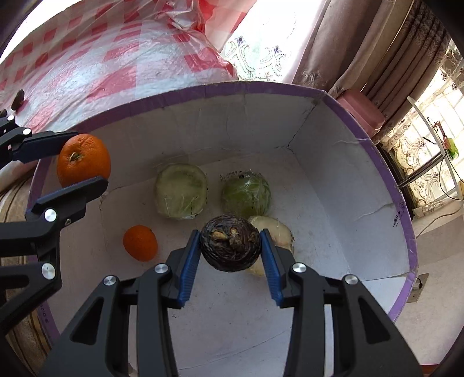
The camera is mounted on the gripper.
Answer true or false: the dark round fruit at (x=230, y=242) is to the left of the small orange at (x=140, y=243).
False.

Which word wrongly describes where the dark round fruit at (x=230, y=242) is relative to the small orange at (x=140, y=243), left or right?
Left.

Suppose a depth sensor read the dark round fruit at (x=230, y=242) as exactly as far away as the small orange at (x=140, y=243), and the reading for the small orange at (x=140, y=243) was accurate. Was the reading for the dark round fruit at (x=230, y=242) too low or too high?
Too high.

